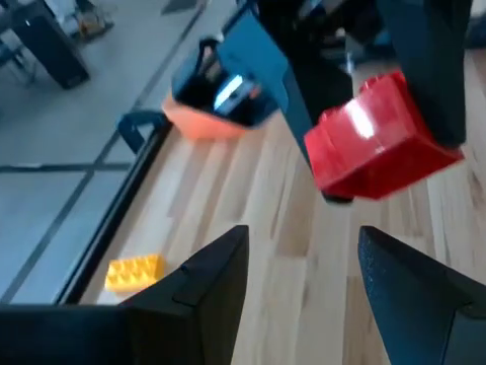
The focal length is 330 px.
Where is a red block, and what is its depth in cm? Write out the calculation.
Pixel: (373, 148)
Edge pixels: (320, 189), (419, 116)
Size in the image = √((419 - 320)² + (189 - 116)²) = 123 px
Real size ≈ 3.1 cm
Depth = focal length · real size / size in the image = 330 · 3.1 / 123 = 8.3 cm
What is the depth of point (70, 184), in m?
2.081
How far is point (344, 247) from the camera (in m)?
0.362
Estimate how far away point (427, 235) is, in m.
0.347
